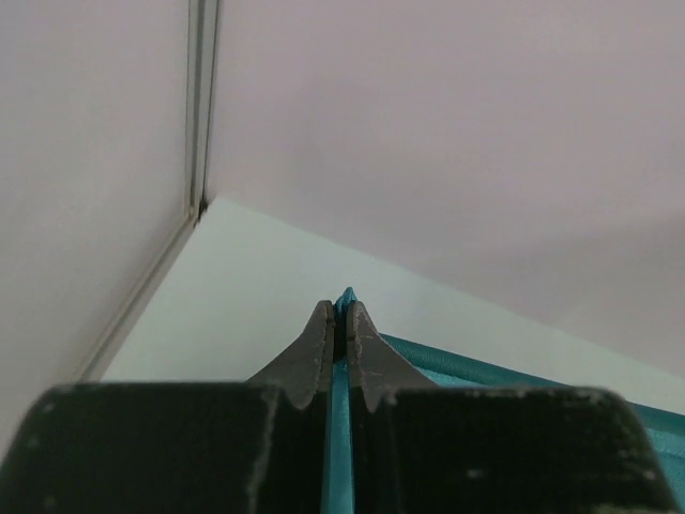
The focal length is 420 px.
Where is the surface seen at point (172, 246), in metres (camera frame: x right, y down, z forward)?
(-0.289, -0.023, 0.695)

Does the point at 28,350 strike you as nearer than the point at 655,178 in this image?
Yes

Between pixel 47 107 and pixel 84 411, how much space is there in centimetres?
38.9

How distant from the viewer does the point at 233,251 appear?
70.9 centimetres

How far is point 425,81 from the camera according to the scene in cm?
53.5

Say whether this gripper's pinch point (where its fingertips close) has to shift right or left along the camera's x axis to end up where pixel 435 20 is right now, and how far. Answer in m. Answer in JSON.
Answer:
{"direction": "right", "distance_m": 0.104}

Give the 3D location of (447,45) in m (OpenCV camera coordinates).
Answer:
(0.121, -0.256, 0.496)

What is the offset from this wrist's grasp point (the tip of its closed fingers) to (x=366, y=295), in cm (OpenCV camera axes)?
(3.8, 4.4, 59.4)

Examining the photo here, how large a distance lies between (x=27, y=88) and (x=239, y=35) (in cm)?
30.9

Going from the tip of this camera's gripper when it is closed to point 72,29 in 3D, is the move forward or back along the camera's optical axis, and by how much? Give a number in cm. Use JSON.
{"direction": "forward", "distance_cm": 17.3}

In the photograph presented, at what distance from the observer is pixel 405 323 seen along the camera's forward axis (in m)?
0.735

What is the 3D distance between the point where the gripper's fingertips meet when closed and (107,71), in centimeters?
37.4

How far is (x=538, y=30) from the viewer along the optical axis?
463 mm

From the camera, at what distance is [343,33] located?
1.681ft

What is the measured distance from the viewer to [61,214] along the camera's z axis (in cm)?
39.9

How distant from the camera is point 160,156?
1.872ft

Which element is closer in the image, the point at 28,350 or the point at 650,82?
the point at 28,350

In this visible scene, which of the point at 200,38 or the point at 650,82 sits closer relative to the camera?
the point at 650,82

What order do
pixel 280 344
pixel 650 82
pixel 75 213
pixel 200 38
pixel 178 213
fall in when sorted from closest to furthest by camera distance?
1. pixel 75 213
2. pixel 650 82
3. pixel 200 38
4. pixel 280 344
5. pixel 178 213

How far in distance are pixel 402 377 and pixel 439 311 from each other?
0.714 meters

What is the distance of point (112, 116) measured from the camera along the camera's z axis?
0.422 m

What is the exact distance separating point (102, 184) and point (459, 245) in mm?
550

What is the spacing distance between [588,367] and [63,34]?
0.930 meters

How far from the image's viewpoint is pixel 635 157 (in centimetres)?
54.8

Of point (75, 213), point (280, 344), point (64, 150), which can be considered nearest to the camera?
point (64, 150)

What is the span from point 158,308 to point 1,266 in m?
0.278

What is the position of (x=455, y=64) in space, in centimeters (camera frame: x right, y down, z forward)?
(13.4, -24.0, 51.1)
